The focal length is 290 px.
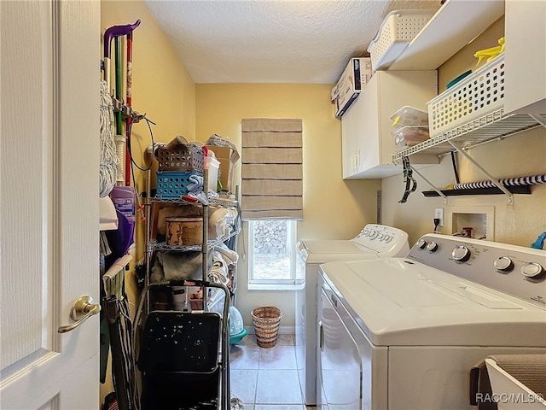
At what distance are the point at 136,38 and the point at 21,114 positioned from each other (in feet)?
4.46

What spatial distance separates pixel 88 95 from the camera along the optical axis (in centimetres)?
78

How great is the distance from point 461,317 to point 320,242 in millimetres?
1696

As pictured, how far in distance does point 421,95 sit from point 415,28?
1.37 ft

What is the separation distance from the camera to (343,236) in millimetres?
2928

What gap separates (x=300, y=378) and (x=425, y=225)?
1452mm

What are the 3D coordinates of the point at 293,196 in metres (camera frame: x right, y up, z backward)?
(0.20, 0.08, -2.84)

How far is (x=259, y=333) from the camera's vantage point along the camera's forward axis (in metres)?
2.70

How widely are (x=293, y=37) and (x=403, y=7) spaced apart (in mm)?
731

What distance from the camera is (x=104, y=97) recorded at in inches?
39.7

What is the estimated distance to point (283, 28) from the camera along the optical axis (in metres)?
2.02

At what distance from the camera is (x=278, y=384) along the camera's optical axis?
218 cm

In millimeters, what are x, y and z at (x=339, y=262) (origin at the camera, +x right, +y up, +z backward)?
(345, -296, -1504)

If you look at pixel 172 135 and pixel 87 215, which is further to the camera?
pixel 172 135

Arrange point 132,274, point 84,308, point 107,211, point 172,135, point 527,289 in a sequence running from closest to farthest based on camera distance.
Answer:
point 84,308, point 527,289, point 107,211, point 132,274, point 172,135

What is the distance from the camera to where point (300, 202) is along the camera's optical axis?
2844mm

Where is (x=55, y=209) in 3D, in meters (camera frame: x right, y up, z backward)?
(-0.49, -0.01, -0.66)

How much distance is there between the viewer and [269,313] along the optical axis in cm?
288

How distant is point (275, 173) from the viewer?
9.31 feet

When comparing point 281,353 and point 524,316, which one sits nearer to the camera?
point 524,316

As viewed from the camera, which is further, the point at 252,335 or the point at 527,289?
the point at 252,335

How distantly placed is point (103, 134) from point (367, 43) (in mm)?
2034

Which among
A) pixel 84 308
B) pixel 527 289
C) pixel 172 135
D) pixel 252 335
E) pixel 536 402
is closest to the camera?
pixel 536 402
